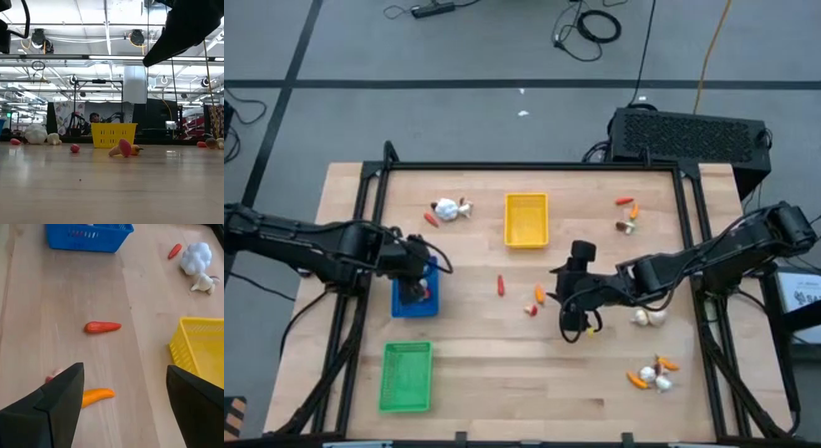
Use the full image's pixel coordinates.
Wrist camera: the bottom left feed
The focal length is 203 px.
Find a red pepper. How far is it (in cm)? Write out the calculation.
Position in the image: (102, 327)
Opposite edges: (84, 327), (121, 327)
Apparent size = 121 - 84 = 37 px
True size ≈ 5.6 cm
Distance = focal length · true size / apparent size = 203 · 5.6 / 37 = 30.7 cm
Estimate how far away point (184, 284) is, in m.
0.403
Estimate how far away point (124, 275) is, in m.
0.369
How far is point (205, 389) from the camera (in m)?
0.076
